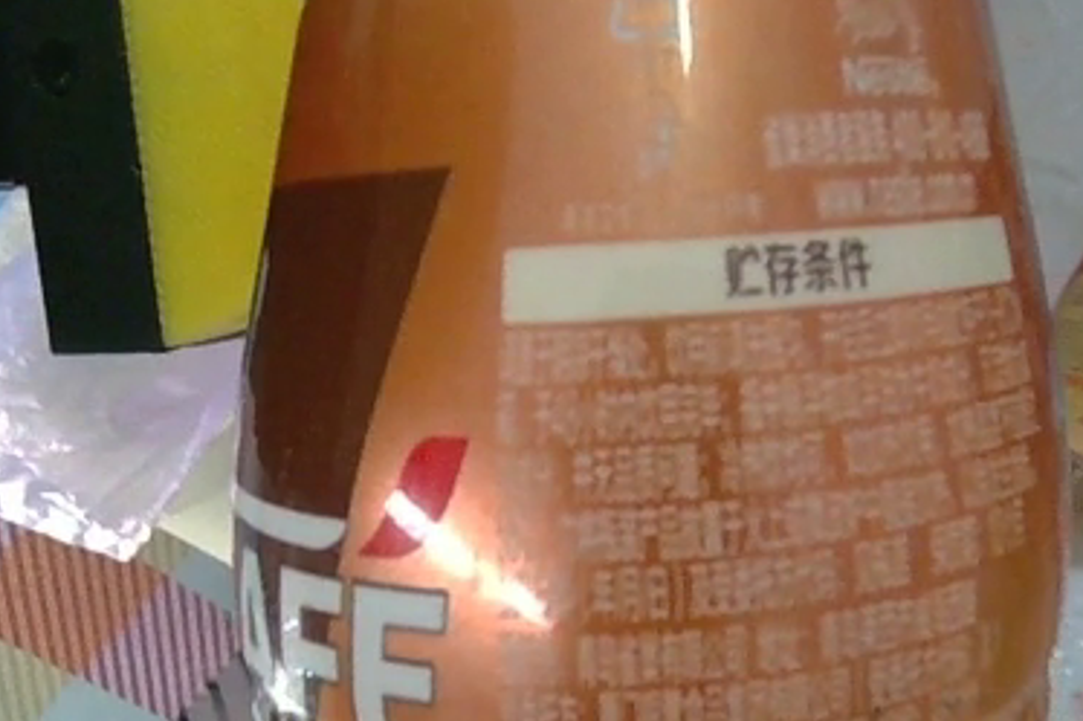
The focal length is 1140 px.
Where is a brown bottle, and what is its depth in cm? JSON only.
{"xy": [650, 551], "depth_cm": 5.4}
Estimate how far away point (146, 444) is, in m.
0.34
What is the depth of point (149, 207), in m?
0.13
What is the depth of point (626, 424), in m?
0.05
